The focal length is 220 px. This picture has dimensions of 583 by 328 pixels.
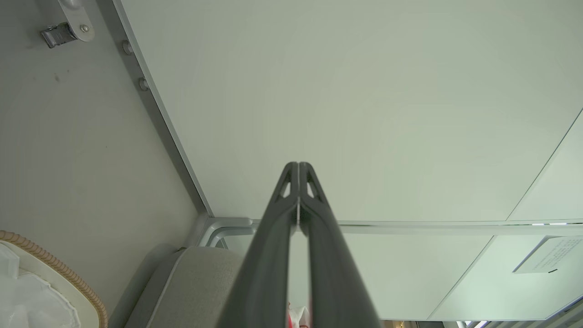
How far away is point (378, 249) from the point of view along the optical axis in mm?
972

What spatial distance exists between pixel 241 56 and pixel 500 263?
137.1 centimetres

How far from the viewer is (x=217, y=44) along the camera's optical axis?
0.52 metres

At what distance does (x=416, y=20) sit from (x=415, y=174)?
17.57 inches

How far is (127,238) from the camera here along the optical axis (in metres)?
0.59

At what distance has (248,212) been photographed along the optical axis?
900 millimetres

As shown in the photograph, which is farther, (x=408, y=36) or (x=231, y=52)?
(x=231, y=52)

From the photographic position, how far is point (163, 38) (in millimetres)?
522

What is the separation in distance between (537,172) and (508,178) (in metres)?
0.08

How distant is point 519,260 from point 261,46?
4.545 ft

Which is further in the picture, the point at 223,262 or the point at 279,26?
the point at 223,262

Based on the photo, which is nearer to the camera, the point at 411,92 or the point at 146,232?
the point at 411,92

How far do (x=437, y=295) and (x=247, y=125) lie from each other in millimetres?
1397

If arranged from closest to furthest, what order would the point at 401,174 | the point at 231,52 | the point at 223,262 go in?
1. the point at 231,52
2. the point at 223,262
3. the point at 401,174

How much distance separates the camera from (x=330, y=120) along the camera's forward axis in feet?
2.04

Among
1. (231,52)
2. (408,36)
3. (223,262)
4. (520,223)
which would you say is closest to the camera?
(408,36)

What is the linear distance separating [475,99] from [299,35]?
0.46 metres

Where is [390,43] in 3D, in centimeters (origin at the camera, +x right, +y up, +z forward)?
(21.7, 25.0, 48.5)

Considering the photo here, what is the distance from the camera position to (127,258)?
23.12 inches

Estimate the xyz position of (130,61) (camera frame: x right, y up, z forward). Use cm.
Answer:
(-45.7, 26.9, 61.0)

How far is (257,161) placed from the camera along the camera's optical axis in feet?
2.42

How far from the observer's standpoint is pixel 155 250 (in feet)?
2.29

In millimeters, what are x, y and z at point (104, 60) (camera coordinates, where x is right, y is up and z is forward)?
(-468, 237, 530)
